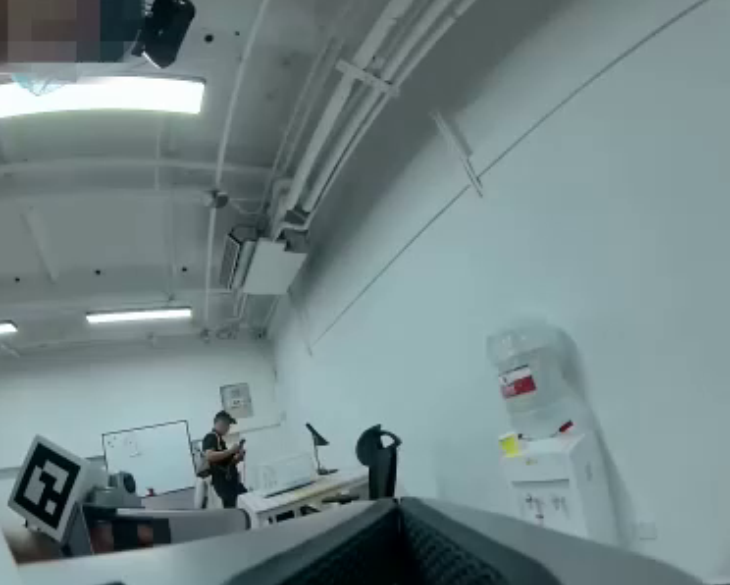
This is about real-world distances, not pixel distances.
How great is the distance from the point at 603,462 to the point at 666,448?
0.848ft

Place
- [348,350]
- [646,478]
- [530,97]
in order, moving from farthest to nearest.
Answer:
1. [348,350]
2. [530,97]
3. [646,478]

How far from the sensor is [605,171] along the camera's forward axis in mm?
918

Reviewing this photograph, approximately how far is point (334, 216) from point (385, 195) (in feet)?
2.71

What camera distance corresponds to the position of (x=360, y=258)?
2474mm

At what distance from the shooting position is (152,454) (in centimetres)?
310.4

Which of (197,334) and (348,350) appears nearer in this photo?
(348,350)

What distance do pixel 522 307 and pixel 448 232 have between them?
635 millimetres

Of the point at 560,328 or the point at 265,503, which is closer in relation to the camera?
the point at 560,328

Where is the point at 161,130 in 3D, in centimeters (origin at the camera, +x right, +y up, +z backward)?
(-166.9, 136.8, -214.8)

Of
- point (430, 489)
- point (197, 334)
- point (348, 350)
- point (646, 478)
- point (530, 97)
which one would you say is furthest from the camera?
point (197, 334)

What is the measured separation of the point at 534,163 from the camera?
1192 millimetres

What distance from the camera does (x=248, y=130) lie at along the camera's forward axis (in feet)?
8.15

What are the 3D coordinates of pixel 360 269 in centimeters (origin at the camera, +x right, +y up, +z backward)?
(-4.2, 18.8, -247.3)

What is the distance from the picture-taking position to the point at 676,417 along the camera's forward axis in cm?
61.7

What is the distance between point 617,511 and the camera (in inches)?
27.66

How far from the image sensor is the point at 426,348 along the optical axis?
1764 millimetres

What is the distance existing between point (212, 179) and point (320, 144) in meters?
1.38

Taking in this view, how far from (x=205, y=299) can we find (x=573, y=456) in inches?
157.78

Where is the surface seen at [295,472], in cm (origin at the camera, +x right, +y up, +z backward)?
(-59.2, -139.7, -206.1)

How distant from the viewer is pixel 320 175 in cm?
207.7

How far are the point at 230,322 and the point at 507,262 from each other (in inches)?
164.53

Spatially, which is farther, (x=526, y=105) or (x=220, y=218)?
(x=220, y=218)
